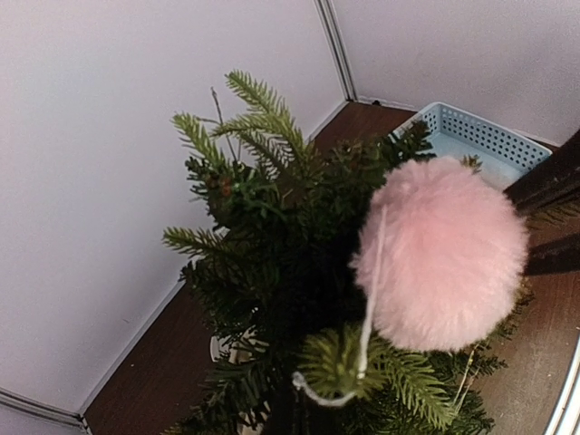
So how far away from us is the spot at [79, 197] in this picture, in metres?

around 0.436 m

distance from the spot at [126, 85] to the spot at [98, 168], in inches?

around 6.0 in

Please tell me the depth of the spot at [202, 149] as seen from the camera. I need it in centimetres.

around 14.9 cm

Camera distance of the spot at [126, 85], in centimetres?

around 43.6 cm

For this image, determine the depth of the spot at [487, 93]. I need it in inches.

around 23.7 in

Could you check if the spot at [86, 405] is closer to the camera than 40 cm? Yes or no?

no

